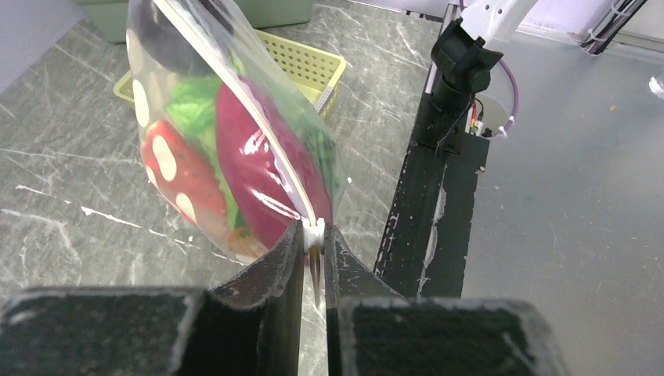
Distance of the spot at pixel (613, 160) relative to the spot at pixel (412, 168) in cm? Straight line: 34.0 centimetres.
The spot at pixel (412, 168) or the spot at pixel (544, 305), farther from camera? The spot at pixel (412, 168) is farther.
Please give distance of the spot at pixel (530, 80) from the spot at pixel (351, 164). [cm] Straight line: 39.3 centimetres.
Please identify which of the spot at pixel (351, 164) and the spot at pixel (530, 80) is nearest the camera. Should be the spot at pixel (351, 164).
